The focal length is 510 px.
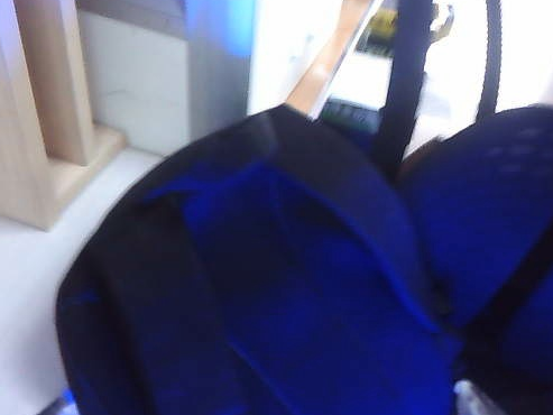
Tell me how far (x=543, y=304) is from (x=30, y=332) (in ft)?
1.81

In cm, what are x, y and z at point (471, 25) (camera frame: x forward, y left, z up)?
(146.1, -57.4, 53.8)

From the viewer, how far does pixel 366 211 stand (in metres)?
0.42

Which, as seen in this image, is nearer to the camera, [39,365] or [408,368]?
[39,365]

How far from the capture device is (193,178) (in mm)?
339

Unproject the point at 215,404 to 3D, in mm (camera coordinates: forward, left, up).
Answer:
(329, 38, -125)

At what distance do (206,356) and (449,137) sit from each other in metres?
0.38

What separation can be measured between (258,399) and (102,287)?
0.15m

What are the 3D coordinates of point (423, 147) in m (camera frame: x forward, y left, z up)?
(0.612, -0.180, 0.074)

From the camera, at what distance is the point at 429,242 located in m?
0.59

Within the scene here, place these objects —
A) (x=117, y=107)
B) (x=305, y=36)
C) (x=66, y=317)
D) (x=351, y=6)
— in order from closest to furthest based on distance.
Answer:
1. (x=66, y=317)
2. (x=117, y=107)
3. (x=305, y=36)
4. (x=351, y=6)

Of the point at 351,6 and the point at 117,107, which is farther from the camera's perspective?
the point at 351,6

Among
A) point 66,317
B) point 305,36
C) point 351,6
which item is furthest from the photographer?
point 351,6

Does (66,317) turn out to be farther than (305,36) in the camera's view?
No

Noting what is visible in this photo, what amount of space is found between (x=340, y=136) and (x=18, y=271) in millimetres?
272

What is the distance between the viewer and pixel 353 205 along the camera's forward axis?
0.41 metres

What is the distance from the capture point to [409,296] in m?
0.46

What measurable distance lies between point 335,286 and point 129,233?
214 mm

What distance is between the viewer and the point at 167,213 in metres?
0.34

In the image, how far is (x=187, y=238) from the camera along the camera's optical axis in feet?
1.12

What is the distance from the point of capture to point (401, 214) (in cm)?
45.5

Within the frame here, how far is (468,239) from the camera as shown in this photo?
1.911 feet

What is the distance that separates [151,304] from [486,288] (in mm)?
454
